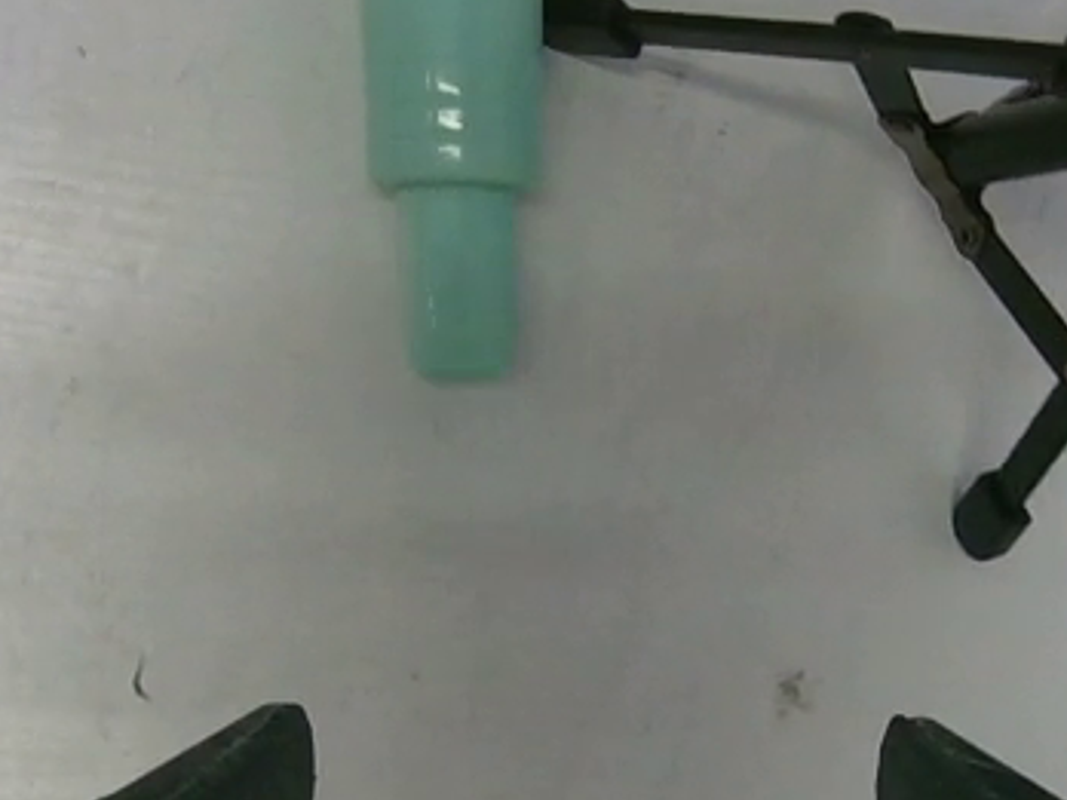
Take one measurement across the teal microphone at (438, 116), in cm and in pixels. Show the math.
Physical size ≈ 3.1 cm
Opposite edges: (366, 116), (541, 116)
Size in the image = 541 - 366 = 175 px
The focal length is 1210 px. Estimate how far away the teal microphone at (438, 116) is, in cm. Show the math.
Depth = focal length · physical size / size in the image = 1210 · 3.1 / 175 = 21.4 cm
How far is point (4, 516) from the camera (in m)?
0.22
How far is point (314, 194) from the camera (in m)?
0.23
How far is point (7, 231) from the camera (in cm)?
21.4
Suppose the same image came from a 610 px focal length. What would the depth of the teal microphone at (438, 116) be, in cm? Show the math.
Depth = focal length · physical size / size in the image = 610 · 3.1 / 175 = 10.8 cm
